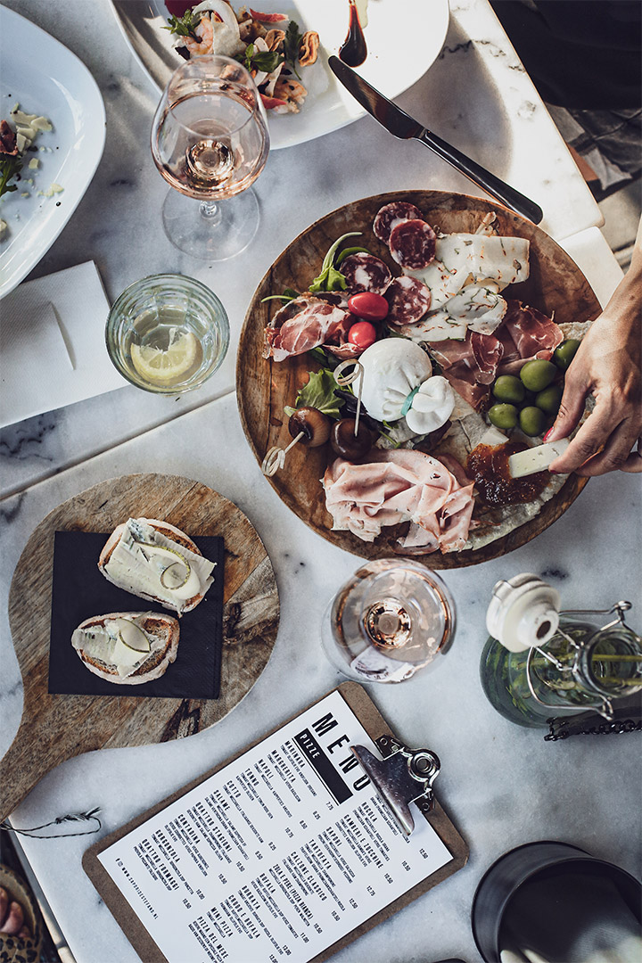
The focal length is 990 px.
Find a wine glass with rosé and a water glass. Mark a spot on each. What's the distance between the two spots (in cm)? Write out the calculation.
Wine glass with rosé: at (210, 155), depth ≈ 77.5 cm
Water glass: at (168, 333), depth ≈ 81.5 cm
Difference in the image plane ≈ 13.9 cm
Depth difference = 81.5 - 77.5 = 4.0 cm
Total distance = sqrt(difference in the image plane^2 + depth difference^2) = sqrt(13.9^2 + 4.0^2) = 14.5 cm
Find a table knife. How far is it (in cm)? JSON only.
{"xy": [431, 141], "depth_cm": 81.7}
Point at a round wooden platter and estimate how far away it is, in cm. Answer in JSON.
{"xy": [292, 373], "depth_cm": 79.4}
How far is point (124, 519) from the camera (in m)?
0.814
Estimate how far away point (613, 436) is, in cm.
77.6
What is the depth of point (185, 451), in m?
0.832
